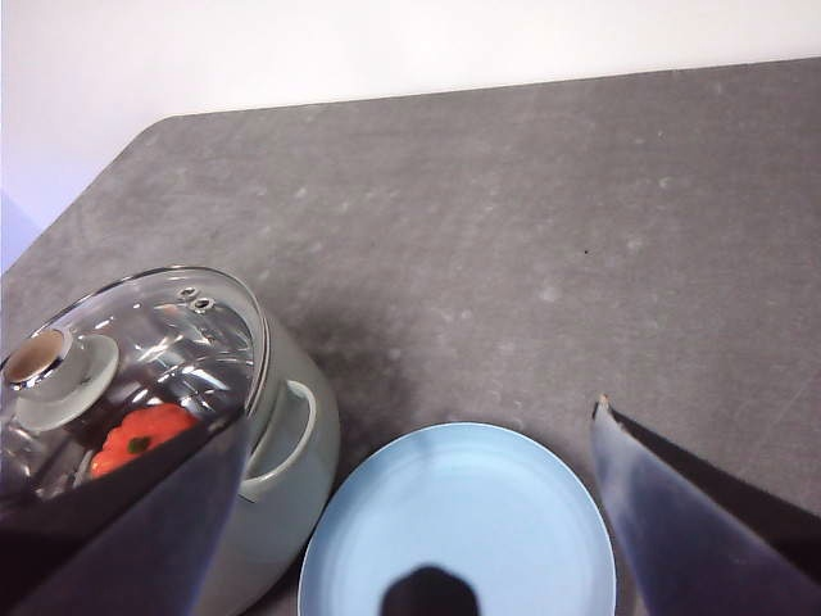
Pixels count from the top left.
Tell me if the lid at pixel <169, 340> is further right than the fingers. No.
Tell me if the blue plate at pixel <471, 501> is further right than the fingers. Yes.
Along the line the hand is pointing, how far ahead of the fingertips does the lid at pixel <169, 340> lie? Tell me briefly. Roughly 31.0 cm ahead of the tips.
